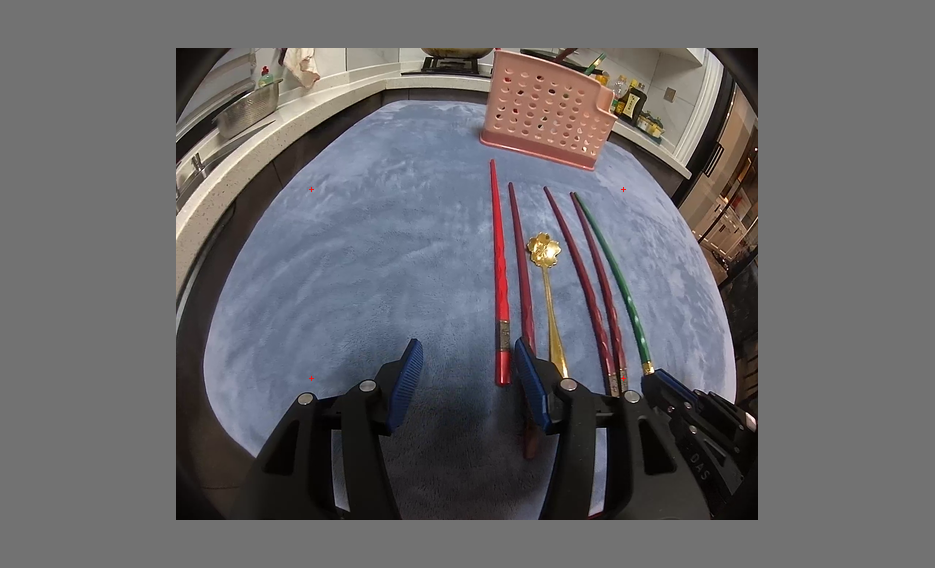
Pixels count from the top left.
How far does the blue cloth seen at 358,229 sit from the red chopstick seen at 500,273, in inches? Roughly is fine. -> ~5 in
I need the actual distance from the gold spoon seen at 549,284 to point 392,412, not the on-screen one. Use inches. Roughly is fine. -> ~5 in
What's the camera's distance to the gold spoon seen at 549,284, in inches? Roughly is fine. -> ~6 in
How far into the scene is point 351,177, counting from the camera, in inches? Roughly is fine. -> ~8 in
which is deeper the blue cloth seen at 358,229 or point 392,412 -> The blue cloth seen at 358,229
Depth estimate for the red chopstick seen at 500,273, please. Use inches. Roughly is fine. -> ~6 in
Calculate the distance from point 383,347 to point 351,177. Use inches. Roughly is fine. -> ~8 in
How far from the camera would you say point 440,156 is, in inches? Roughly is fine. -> ~9 in
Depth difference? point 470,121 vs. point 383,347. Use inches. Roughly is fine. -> ~8 in
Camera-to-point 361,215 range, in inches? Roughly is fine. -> ~7 in
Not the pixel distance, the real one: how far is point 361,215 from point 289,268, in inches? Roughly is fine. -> ~3 in
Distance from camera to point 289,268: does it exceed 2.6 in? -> Yes
